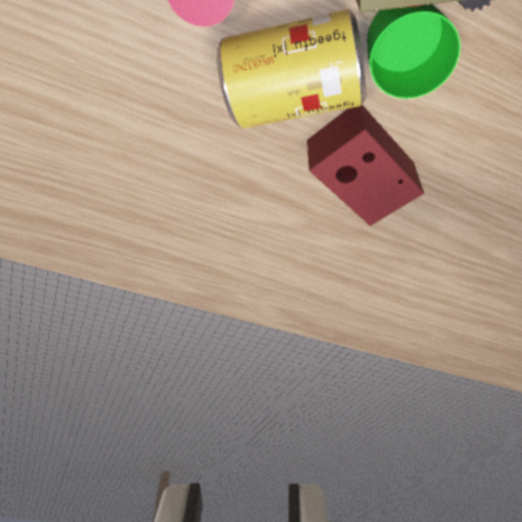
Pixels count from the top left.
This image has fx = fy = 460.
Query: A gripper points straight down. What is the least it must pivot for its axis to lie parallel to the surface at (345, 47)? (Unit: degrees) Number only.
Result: 51
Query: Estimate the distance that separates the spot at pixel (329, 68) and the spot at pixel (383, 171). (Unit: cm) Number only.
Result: 13
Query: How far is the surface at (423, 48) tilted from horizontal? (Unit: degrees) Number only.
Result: 0
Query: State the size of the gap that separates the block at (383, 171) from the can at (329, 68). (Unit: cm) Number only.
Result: 2
